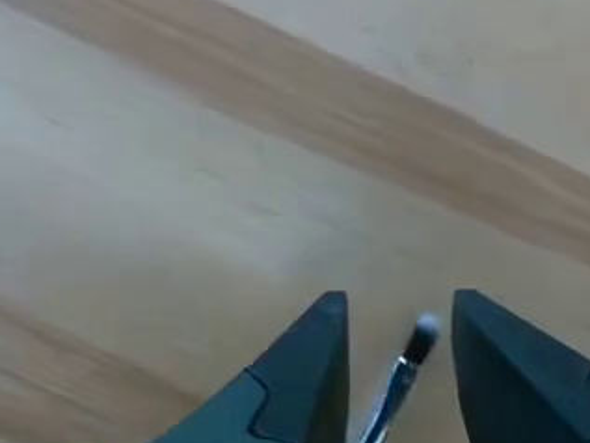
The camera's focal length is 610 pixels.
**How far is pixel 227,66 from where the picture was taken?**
~12.7 cm

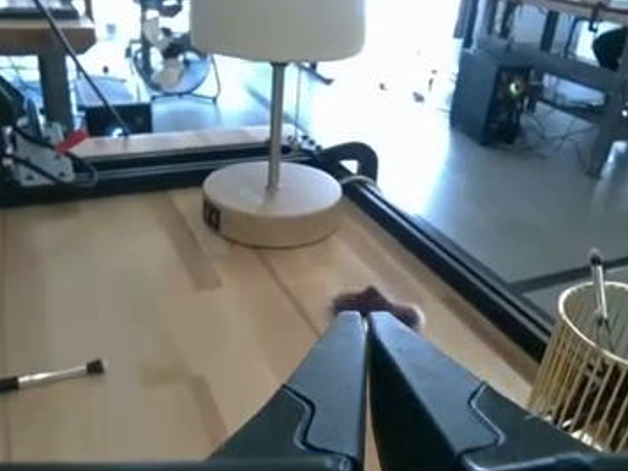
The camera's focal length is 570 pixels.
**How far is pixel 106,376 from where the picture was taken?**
~37.4 cm

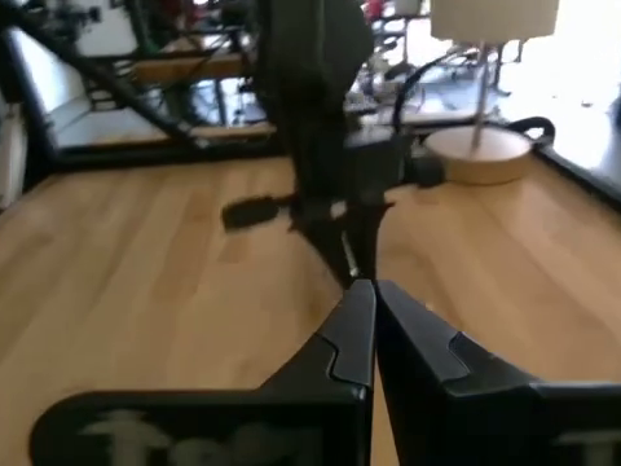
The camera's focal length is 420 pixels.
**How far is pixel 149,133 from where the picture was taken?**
~73.0 cm

